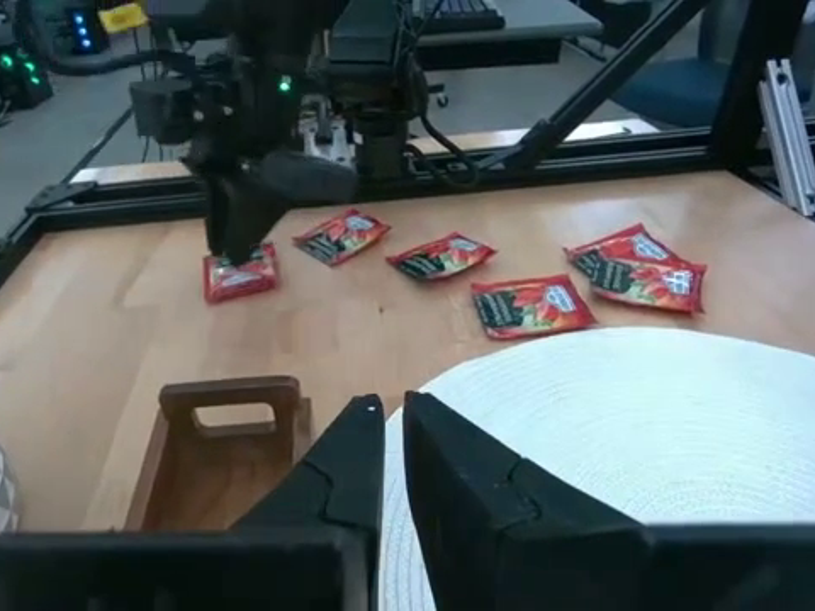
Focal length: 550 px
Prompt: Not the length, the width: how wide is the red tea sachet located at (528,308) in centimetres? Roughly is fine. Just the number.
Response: 7

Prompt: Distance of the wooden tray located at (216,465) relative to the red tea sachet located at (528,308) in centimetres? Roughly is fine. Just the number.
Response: 24

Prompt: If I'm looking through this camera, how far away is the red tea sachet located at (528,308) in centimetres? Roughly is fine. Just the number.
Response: 39

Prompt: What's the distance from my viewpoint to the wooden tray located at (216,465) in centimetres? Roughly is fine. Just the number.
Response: 31

